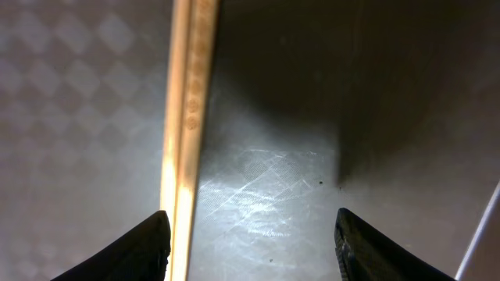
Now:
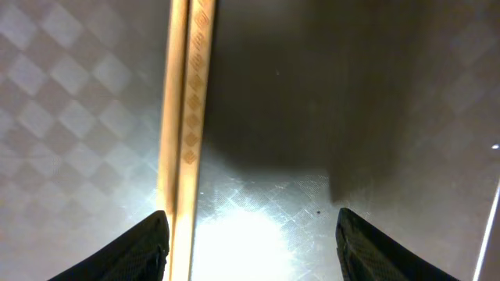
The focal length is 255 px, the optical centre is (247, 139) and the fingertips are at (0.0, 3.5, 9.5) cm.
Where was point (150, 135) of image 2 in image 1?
[155, 97]
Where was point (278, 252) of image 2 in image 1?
[273, 220]
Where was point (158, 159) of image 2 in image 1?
[163, 123]
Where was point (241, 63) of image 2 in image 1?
[247, 29]
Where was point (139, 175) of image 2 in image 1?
[144, 136]
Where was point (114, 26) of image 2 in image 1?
out of view
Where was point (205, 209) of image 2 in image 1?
[206, 173]
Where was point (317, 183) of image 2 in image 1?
[317, 154]
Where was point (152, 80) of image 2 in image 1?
[156, 42]
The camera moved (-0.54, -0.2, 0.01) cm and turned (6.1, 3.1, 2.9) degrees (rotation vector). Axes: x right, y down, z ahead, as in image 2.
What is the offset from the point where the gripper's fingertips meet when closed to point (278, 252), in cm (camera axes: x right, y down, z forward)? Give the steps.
In image 1: (273, 220)
Lens distortion: small, but the parallax is too slight for a reliable depth
Estimated depth ≈ 11.5 cm
Right of the camera = (x − centre x) × depth ÷ focal length = (278 − 247) × 11.5 ÷ 255 = 1.4 cm
Down from the camera = (y − centre y) × depth ÷ focal length = (252 − 139) × 11.5 ÷ 255 = 5.1 cm
Offset = (right, down, depth) − fingertips = (1.4, 5.1, 11.5) − (0.0, 3.5, 9.5) = (1.4, 1.6, 2.0) cm
Is that point where the fingertips would close? no
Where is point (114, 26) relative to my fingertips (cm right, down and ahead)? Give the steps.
In image 1: out of view, so can't triangulate
Estimated depth ≈ 9.5 cm
Right of the camera = (x − centre x) × depth ÷ focal length = (114 − 247) × 9.5 ÷ 255 = -5.0 cm
Down from the camera = (y − centre y) × depth ÷ focal length = (26 − 139) × 9.5 ÷ 255 = -4.2 cm
Offset = (right, down, depth) − fingertips = (-5.0, -4.2, 9.5) − (0.0, 3.5, 9.5) = (-5.0, -7.7, 0.0) cm
Is that point where the fingertips would close? no
